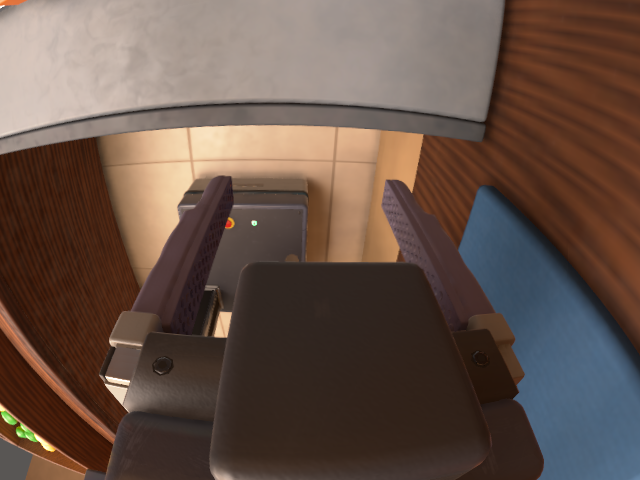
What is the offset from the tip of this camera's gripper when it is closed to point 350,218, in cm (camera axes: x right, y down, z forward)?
(14.5, -7.2, 126.9)

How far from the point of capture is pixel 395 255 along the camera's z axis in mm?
1034

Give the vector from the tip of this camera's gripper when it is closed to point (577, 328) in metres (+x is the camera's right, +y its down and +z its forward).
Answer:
(0.246, 0.109, 0.051)

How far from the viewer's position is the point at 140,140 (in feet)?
3.77

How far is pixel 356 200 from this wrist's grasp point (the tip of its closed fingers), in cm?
123.8

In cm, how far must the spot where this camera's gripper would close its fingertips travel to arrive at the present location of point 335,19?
27.9

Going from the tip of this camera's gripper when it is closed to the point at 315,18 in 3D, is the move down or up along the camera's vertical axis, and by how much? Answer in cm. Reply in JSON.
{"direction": "up", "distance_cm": 23.6}

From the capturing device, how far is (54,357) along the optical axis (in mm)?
775

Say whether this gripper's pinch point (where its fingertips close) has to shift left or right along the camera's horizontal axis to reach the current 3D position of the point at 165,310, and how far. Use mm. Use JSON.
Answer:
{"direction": "left", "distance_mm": 38}

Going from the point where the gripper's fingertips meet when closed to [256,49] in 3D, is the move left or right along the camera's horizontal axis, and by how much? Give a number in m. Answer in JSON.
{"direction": "left", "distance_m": 0.071}

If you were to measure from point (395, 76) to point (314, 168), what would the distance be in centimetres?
94.2

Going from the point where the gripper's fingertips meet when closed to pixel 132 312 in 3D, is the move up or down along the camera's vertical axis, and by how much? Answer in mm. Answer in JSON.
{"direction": "down", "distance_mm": 46}

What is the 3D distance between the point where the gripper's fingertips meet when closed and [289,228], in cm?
98.0

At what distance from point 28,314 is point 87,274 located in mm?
394

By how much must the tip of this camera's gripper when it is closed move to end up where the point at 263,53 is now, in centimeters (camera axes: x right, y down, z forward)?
(-6.2, -19.9, 16.6)

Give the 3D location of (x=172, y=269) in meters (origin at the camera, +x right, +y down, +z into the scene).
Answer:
(-0.047, 0.009, 0.094)

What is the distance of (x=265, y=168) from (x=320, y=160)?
0.753 feet

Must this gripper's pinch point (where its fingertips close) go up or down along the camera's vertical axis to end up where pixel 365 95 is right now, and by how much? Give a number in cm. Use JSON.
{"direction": "up", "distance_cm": 15.7}

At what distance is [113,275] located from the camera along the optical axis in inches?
51.45

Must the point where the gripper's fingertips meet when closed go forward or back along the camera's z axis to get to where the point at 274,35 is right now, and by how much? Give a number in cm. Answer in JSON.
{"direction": "forward", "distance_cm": 15.4}
